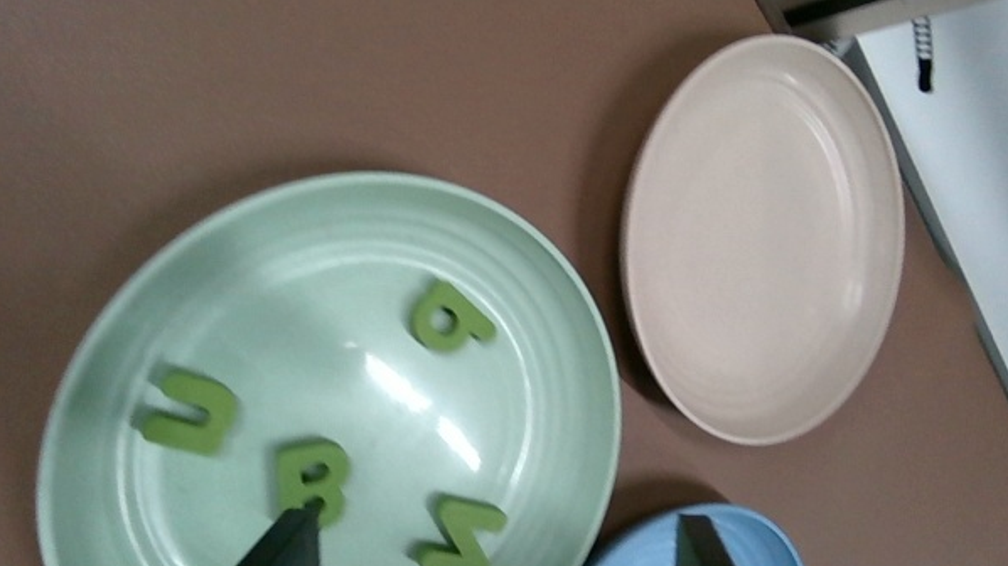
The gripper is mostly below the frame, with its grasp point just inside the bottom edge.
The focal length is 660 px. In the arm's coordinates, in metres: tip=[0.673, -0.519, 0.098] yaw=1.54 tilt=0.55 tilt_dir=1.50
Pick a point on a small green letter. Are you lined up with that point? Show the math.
Small green letter: at (310, 467)
Where the gripper would land: (378, 443)
Offset right in the image: about -0.025 m
Offset up in the image: about -0.003 m
Image right, in the arm's axes = (cos(yaw), sin(yaw)) = (cos(1.54), sin(1.54)) = (0.031, 1.000)
Image up, in the arm's axes = (-sin(yaw), cos(yaw)) = (-1.000, 0.031)
Move = offset right * image right + offset up * image up = -0.025 * (0.031, 1.000) + (-0.003) * (-1.000, 0.031) = (0.002, -0.025) m
New position = tip + move = (0.673, -0.519) + (0.002, -0.025) = (0.675, -0.544) m
Distance to move = sqrt(0.002^2 + (-0.025)^2) = 0.025 m
Lined up (within 0.02 m)? 0.025 >= 0.02, so no
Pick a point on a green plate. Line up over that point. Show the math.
Green plate: at (285, 302)
Where the gripper would land: (378, 443)
Offset right in the image: about -0.031 m
Offset up in the image: about 0.057 m
Image right, in the arm's axes = (cos(yaw), sin(yaw)) = (cos(1.54), sin(1.54)) = (0.031, 1.000)
Image up, in the arm's axes = (-sin(yaw), cos(yaw)) = (-1.000, 0.031)
Move = offset right * image right + offset up * image up = -0.031 * (0.031, 1.000) + 0.057 * (-1.000, 0.031) = (-0.058, -0.029) m
New position = tip + move = (0.673, -0.519) + (-0.058, -0.029) = (0.615, -0.548) m
Distance to move = sqrt((-0.058)^2 + (-0.029)^2) = 0.065 m
Lined up before the move (within 0.02 m)? 0.065 >= 0.02, so no
